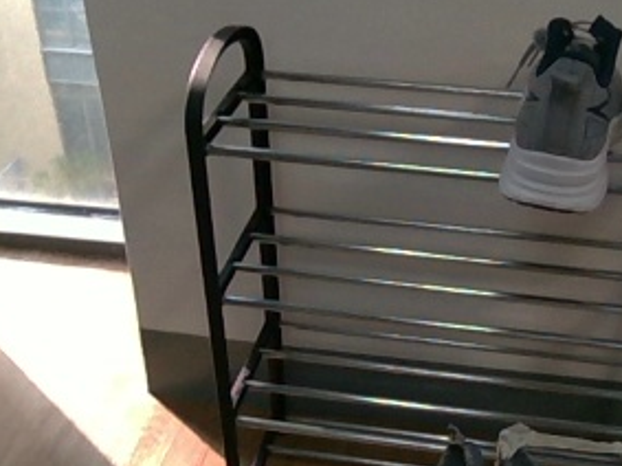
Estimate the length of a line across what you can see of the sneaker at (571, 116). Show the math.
Physical size ≈ 14.2 cm
Edge pixels: (551, 207), (593, 21)
Size in pixels = √((593 − 551)² + (207 − 21)²) = 191 px
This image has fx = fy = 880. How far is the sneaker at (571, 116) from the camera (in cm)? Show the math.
Distance from the camera = focal length × physical size ÷ size in pixels = 880 × 14.2 ÷ 191 = 65.4 cm
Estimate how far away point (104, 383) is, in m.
1.228
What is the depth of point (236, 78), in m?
0.828
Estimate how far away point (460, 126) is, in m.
0.865
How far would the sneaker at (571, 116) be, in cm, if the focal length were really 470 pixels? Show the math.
Distance from the camera = focal length × physical size ÷ size in pixels = 470 × 14.2 ÷ 191 = 34.9 cm
